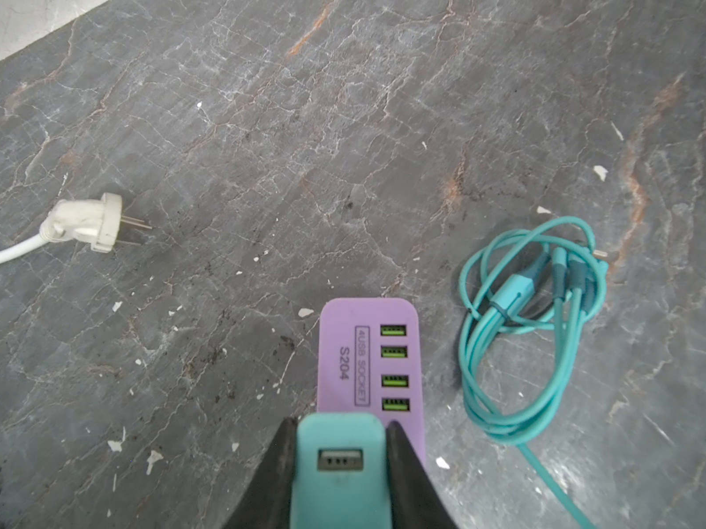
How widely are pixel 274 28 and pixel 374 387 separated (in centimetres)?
27.6

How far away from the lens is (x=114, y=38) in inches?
9.99

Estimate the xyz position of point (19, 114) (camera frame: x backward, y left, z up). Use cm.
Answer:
(-23.5, 27.5, 11.6)

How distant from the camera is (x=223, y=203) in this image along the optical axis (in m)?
0.204

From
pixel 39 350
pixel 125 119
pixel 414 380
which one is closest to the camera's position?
pixel 414 380

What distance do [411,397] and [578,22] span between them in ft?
0.964

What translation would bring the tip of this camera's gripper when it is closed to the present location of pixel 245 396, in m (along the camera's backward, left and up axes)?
(-0.074, 0.058, -0.021)

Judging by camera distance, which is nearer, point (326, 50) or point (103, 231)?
point (103, 231)

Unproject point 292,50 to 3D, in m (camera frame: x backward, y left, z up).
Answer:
(-0.240, 0.050, 0.164)

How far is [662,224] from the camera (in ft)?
0.612

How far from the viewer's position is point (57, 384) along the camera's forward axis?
174mm

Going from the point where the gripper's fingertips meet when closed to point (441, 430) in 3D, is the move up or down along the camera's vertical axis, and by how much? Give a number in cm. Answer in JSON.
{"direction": "down", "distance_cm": 3.2}

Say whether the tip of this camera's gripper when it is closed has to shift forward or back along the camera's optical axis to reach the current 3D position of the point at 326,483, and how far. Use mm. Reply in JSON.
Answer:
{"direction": "back", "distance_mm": 17}

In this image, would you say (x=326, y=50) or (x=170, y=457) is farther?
(x=326, y=50)

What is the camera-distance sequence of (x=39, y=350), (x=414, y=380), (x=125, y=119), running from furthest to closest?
(x=125, y=119), (x=39, y=350), (x=414, y=380)

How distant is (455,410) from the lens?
6.36 inches

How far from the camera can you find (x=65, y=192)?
212 millimetres

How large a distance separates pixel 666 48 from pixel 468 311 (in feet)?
0.788

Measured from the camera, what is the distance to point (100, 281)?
19.1 centimetres

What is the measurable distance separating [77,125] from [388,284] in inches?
10.62

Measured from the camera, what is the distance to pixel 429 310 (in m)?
0.177

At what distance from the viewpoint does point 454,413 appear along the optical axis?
0.161 m

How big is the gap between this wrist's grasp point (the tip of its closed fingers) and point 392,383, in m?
0.037

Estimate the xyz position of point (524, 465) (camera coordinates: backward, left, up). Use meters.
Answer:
(-0.154, -0.087, -0.096)

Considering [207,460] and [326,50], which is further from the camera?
[326,50]

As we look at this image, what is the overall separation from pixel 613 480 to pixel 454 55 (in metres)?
0.269

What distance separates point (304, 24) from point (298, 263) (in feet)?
0.647
